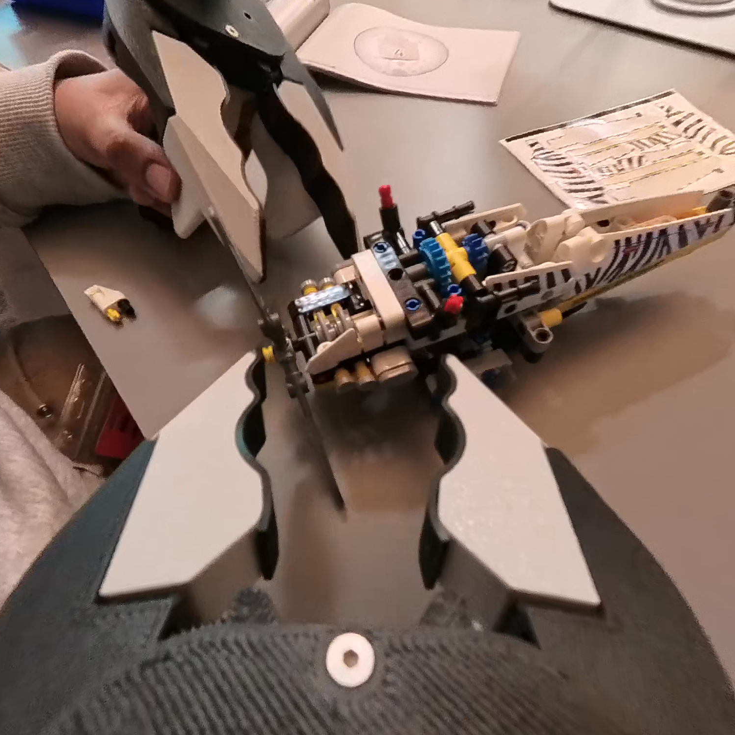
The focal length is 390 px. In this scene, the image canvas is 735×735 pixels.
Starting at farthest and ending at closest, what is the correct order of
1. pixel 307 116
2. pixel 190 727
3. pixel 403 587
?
1. pixel 307 116
2. pixel 403 587
3. pixel 190 727

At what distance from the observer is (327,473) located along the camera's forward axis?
0.169 m

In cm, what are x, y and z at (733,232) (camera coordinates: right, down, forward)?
(21.0, -7.6, 24.0)

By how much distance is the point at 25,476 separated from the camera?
18.8cm

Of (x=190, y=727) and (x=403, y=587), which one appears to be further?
(x=403, y=587)

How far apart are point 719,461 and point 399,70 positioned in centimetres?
36.9

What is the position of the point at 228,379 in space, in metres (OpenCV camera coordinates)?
(-0.040, 0.004, 0.111)

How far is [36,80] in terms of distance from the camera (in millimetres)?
216

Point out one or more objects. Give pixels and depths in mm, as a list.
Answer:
- booklet [406,55]: 369 mm
- sticker sheet [635,147]: 289 mm

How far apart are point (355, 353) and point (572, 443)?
10.4cm

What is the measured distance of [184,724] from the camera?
0.136 ft

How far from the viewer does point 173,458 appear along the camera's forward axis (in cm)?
8.3

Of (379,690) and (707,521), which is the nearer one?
(379,690)

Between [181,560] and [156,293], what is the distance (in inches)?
8.11

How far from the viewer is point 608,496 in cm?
16.1

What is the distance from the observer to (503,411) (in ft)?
0.333

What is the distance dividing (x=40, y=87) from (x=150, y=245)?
0.091m

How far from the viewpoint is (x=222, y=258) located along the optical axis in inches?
9.62
